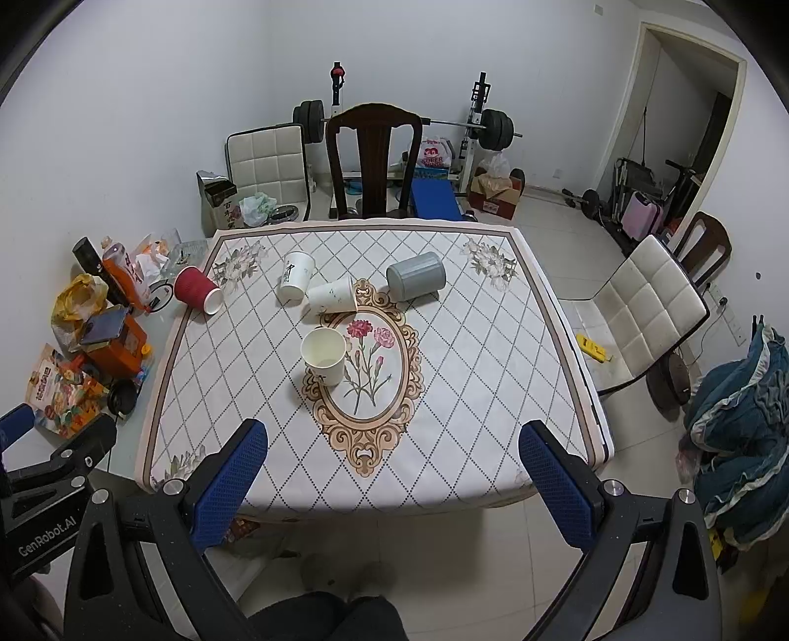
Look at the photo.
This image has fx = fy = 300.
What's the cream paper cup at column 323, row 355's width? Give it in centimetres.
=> About 6.8 centimetres.
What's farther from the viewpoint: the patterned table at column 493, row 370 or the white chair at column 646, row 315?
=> The white chair.
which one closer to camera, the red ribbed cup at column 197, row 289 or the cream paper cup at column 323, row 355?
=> The cream paper cup.
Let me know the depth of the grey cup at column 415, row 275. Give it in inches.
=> About 23.4 inches.
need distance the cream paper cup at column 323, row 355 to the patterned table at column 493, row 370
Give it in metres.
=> About 0.316 metres.
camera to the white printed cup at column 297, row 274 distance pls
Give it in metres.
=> About 0.604 metres.
